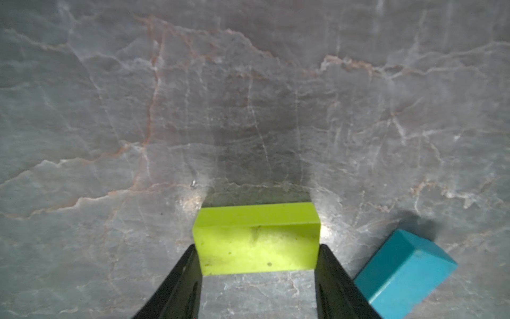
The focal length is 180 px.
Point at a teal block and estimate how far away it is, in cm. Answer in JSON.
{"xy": [409, 266], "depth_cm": 9.3}
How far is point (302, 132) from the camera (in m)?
0.08
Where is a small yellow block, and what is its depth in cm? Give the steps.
Position in the image: (252, 238)
Opposite edges: (195, 242), (319, 235)
Span in pixels = √((319 − 195)² + (242 − 235)²) = 124 px
Real span ≈ 6.0 cm
Distance = focal length × real span / span in pixels = 180 × 6.0 / 124 = 8.7 cm
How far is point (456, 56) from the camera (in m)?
0.07
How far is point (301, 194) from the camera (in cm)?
9.3
